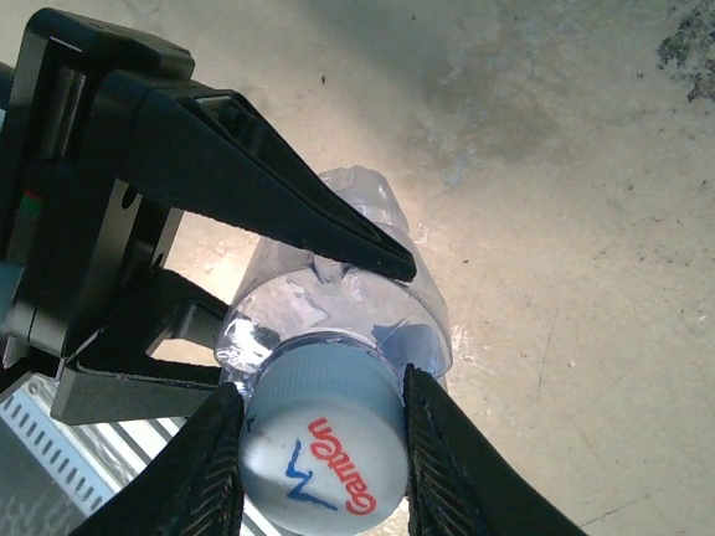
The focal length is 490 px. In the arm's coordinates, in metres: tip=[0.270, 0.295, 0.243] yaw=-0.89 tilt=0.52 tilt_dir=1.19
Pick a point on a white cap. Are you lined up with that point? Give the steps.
White cap: at (324, 464)
Going straight down, the gripper lands at: (325, 401)
Error right in the picture ≈ 0.003 m
Error up in the picture ≈ -0.006 m
Picture right, in the arm's axes = (cos(yaw), sin(yaw)) = (cos(-0.89), sin(-0.89)) = (0.629, -0.777)
Picture up, in the arm's axes = (-sin(yaw), cos(yaw)) = (0.777, 0.629)
Move = error right × picture right + error up × picture up = 0.003 × (0.629, -0.777) + (-0.006) × (0.777, 0.629) = (-0.003, -0.006) m
Target = tip + move = (0.270, 0.295) + (-0.003, -0.006) = (0.267, 0.289) m
Length of the move = √((-0.003)² + (-0.006)²) = 0.007 m
Lined up (within 0.02 m)? 0.007 < 0.02, so yes
